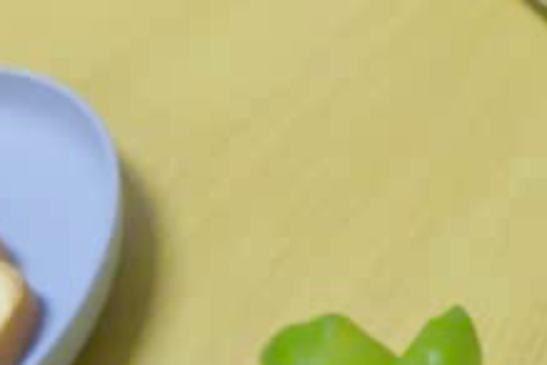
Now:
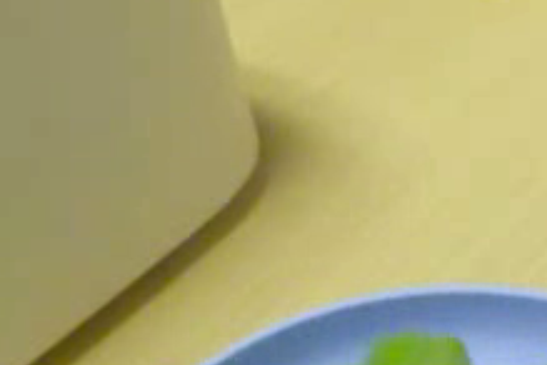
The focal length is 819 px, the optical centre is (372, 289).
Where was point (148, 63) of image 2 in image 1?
out of view
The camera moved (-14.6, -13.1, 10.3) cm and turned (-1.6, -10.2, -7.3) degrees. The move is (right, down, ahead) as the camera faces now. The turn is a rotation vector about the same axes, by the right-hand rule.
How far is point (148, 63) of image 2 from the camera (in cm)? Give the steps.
Match in image 1: out of view, so can't triangulate
Estimated depth: about 21.5 cm
